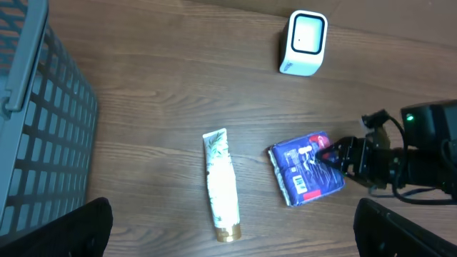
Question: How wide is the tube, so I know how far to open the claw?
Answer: 5.3 centimeters

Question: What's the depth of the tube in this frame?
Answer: 44.5 centimeters

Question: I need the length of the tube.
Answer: 21.3 centimeters

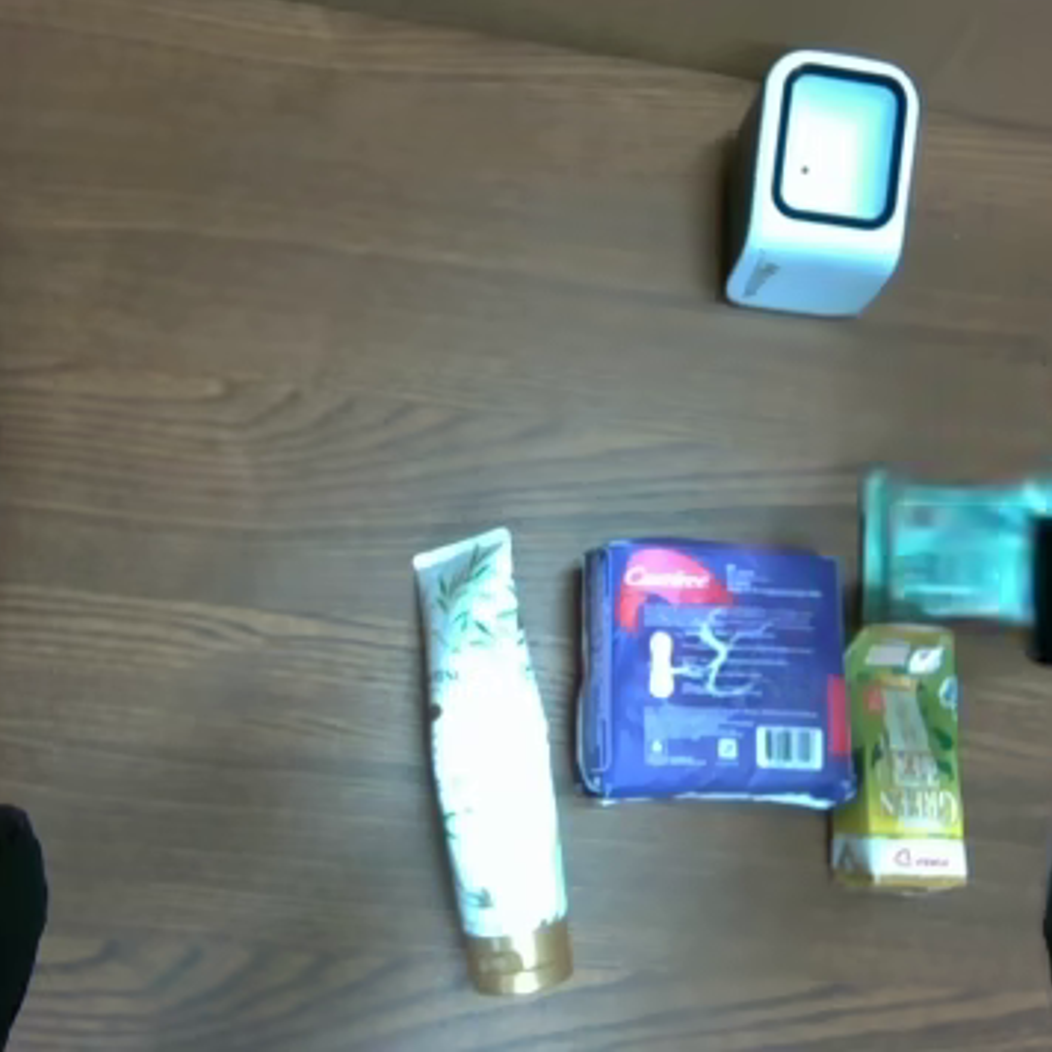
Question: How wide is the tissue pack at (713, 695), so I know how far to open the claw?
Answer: 12.6 centimeters

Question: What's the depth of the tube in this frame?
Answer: 44.4 centimeters

